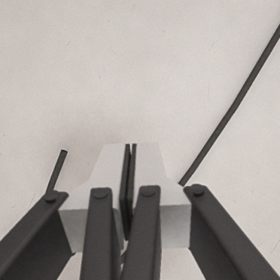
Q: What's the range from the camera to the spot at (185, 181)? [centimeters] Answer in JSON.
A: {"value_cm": 20.3}
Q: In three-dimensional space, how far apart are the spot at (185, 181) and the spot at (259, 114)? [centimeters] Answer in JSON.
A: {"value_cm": 7.6}
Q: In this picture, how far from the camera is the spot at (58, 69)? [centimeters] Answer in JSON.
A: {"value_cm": 21.0}
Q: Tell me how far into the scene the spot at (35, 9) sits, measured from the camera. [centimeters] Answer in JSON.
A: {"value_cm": 20.8}
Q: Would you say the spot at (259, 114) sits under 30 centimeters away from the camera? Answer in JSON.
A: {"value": true}
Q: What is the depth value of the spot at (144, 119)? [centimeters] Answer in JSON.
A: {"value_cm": 20.7}
